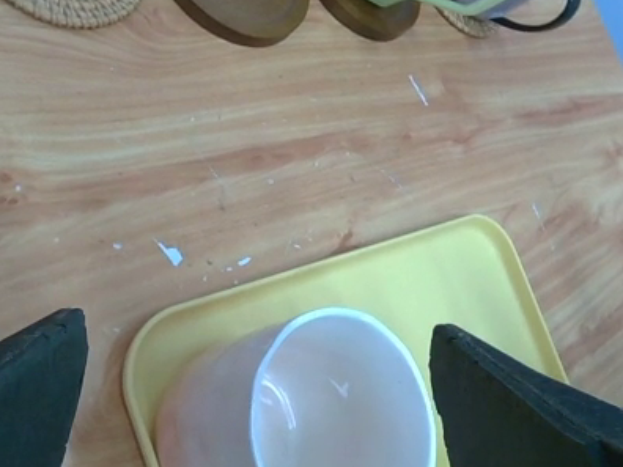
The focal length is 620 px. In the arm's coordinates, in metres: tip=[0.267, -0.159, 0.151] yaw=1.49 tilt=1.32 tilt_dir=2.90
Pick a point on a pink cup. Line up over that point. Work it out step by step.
Pink cup: at (296, 428)
Spot straight below the gripper: (85, 403)
Gap right in the image ≈ 0.099 m
Gap up in the image ≈ -0.004 m
Image right, in the arm's axes = (cos(yaw), sin(yaw)) = (cos(1.49), sin(1.49)) = (0.081, 0.997)
Image up, in the arm's axes = (-sin(yaw), cos(yaw)) = (-0.997, 0.081)
Move = gap right × image right + gap up × image up = 0.099 × (0.081, 0.997) + (-0.004) × (-0.997, 0.081) = (0.012, 0.098) m
Goal = tip + move = (0.267, -0.159) + (0.012, 0.098) = (0.279, -0.061) m
Length of the move = √(0.012² + 0.098²) = 0.099 m
Lined up before the move (within 0.02 m)? 0.099 ≥ 0.02, so no
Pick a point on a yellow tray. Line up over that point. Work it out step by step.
Yellow tray: at (461, 272)
Spot straight below the gripper: (85, 403)
Gap right in the image ≈ 0.244 m
Gap up in the image ≈ 0.111 m
Image right, in the arm's axes = (cos(yaw), sin(yaw)) = (cos(1.49), sin(1.49)) = (0.081, 0.997)
Image up, in the arm's axes = (-sin(yaw), cos(yaw)) = (-0.997, 0.081)
Move = gap right × image right + gap up × image up = 0.244 × (0.081, 0.997) + 0.111 × (-0.997, 0.081) = (-0.091, 0.252) m
Goal = tip + move = (0.267, -0.159) + (-0.091, 0.252) = (0.176, 0.093) m
Length of the move = √((-0.091)² + 0.252²) = 0.268 m
Lined up before the move (within 0.02 m)? 0.268 ≥ 0.02, so no
